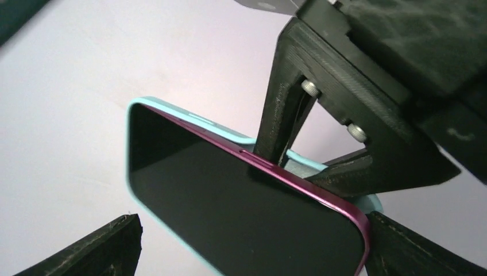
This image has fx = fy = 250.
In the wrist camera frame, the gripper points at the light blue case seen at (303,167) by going up.
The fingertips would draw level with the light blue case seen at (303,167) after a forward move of 2.3 centimeters.
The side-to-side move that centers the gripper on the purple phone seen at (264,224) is 0.7 centimeters right.
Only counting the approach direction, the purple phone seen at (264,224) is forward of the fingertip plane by 1.3 centimeters.
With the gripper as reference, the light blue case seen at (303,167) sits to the right.
